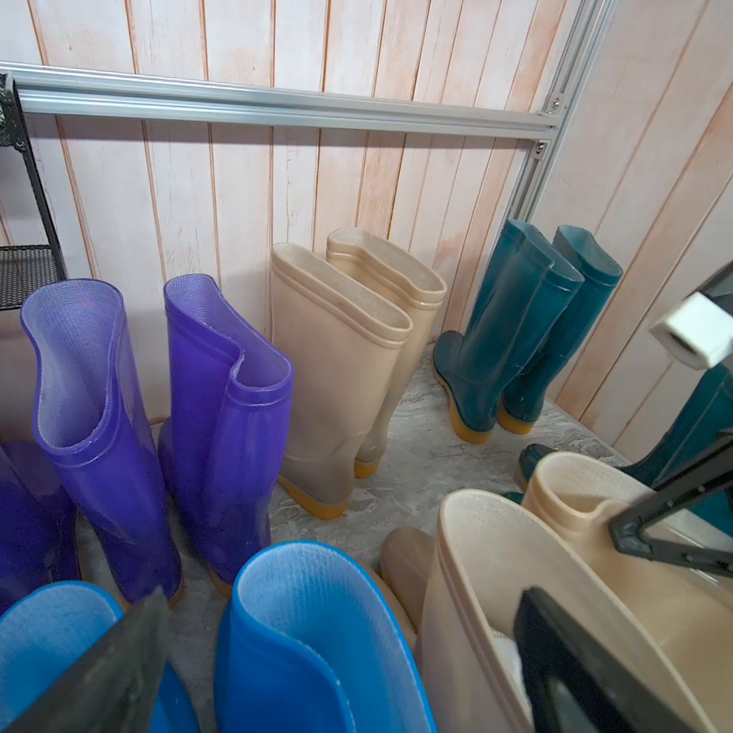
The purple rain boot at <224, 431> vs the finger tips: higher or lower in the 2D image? In the 2D image, the purple rain boot at <224, 431> appears higher than the finger tips.
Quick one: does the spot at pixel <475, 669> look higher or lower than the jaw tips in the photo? In the photo, the spot at pixel <475, 669> appears lower than the jaw tips.
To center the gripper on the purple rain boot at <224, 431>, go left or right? I'd say left.
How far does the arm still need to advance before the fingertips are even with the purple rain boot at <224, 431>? 6.5 inches from the fingertips.
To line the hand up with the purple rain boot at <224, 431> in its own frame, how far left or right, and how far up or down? It's 3.1 inches left and 2.6 inches down.
